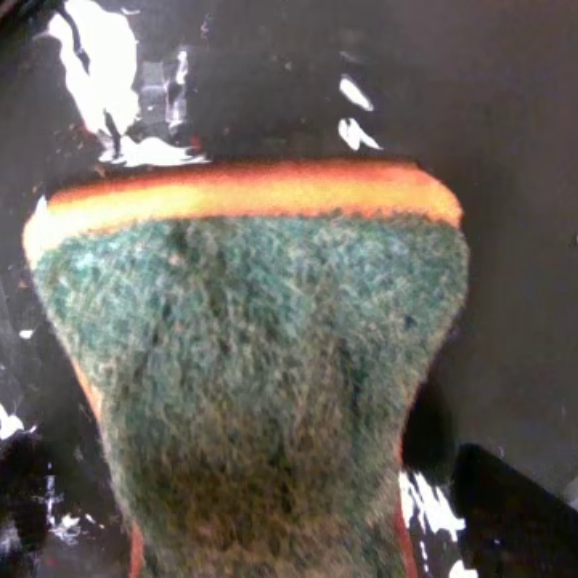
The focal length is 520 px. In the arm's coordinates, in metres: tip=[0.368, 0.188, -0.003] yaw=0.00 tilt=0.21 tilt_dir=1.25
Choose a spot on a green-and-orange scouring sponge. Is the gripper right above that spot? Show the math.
Green-and-orange scouring sponge: at (249, 305)
Going straight down, the gripper lands at: (244, 475)
Offset right in the image ≈ 0.000 m
Offset up in the image ≈ 0.036 m
Image right, in the arm's axes = (cos(yaw), sin(yaw)) = (cos(0.00), sin(0.00)) = (1.000, 0.000)
Image up, in the arm's axes = (-sin(yaw), cos(yaw)) = (0.000, 1.000)
Move = offset right × image right + offset up × image up = 0.000 × (1.000, 0.000) + 0.036 × (0.000, 1.000) = (0.000, 0.036) m
Goal = tip + move = (0.368, 0.188) + (0.000, 0.036) = (0.368, 0.224) m
Distance to move = √(0.000² + 0.036²) = 0.036 m
Lined up (within 0.02 m)? 0.036 ≥ 0.02, so no
